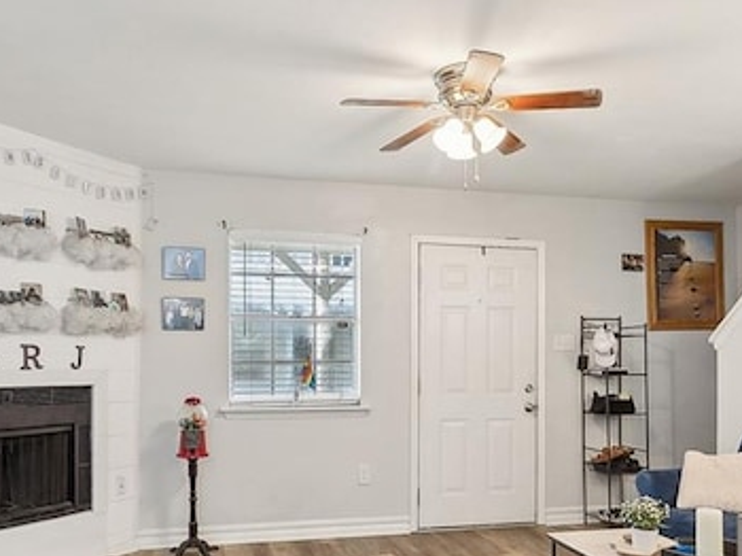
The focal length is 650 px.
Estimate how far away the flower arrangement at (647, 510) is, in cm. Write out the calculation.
Endpoints: (620, 512), (668, 512)
Physical span ≈ 21.2 cm
Apparent span = 668 - 620 = 48 px
Distance from the camera = focal length * physical span / apparent span = 650 * 21.2 / 48 = 287.1 cm
